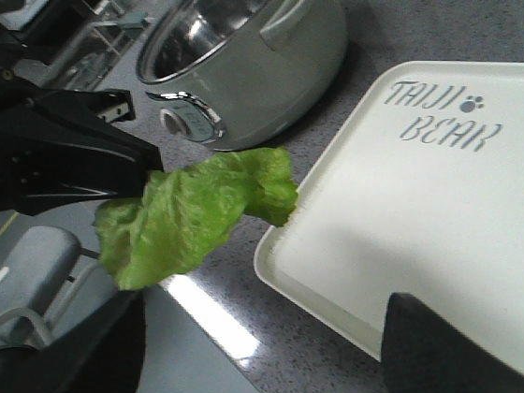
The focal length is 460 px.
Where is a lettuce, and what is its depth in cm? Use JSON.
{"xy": [156, 236], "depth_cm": 20.2}
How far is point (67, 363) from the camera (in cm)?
8.1
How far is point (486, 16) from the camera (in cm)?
47.0
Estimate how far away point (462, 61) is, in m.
0.451
